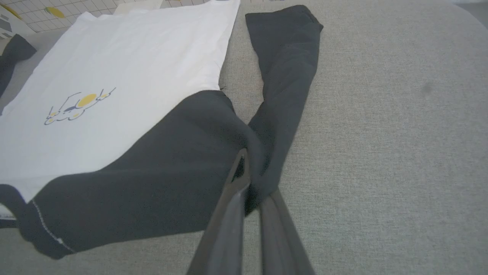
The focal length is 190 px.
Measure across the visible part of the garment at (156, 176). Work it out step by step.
Actual size ≈ 35.5 cm
Opposite edges: (45, 254), (316, 66)
Size in the image = √((316 − 45)² + (254 − 66)²) = 330 px
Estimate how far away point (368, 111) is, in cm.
19.9
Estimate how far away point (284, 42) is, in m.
0.250
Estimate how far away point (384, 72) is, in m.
0.221
